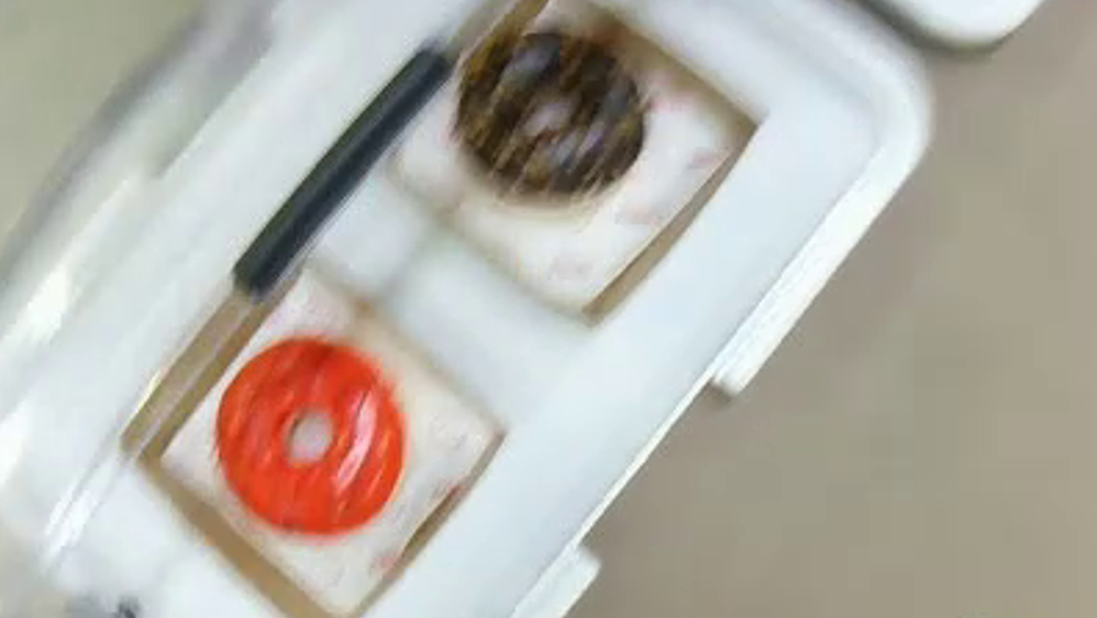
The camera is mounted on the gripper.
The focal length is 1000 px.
To grasp the chocolate donut at [552, 112], what opening width is needed (cm)? Answer: 8.9
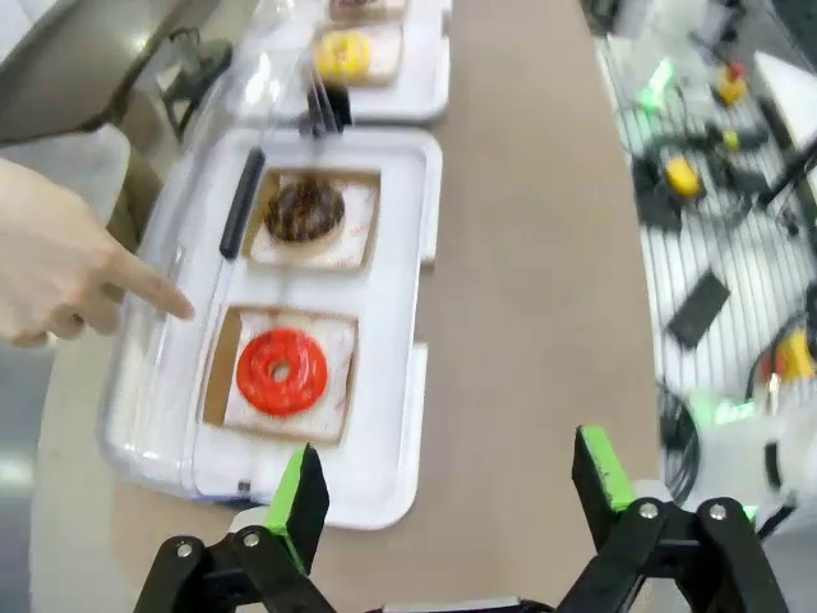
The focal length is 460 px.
To grasp the red-glazed donut at [287, 348], what opening width is needed (cm)? Answer: 8.7
